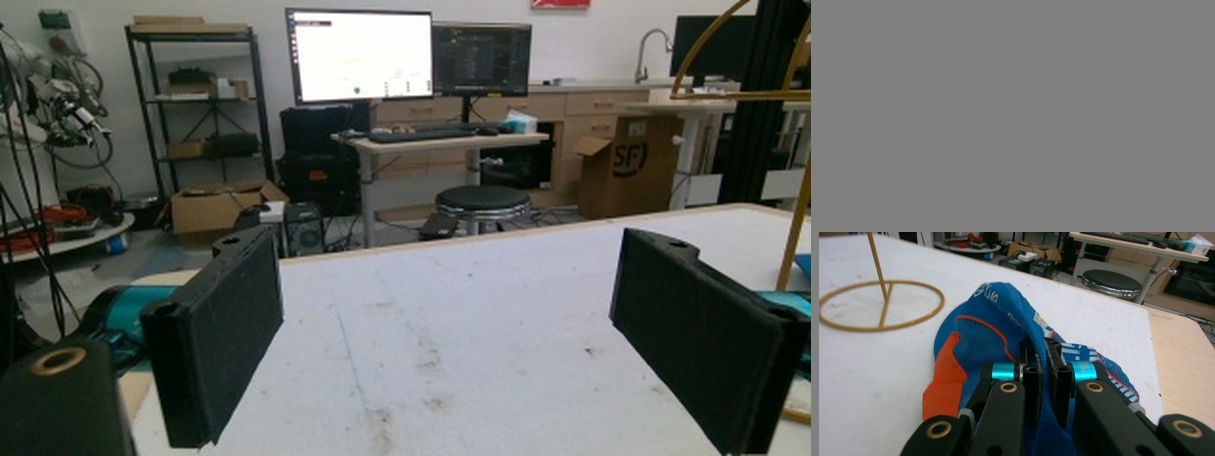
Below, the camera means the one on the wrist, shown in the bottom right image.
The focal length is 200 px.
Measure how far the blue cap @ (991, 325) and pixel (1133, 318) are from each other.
32.0cm
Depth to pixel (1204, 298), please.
207.5cm
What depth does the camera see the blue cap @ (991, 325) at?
13.8cm
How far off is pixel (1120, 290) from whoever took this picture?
102.3cm
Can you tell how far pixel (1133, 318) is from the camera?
36.2cm
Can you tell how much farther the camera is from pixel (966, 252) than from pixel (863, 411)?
268.5cm
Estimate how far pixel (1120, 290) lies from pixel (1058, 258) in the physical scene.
189.0cm
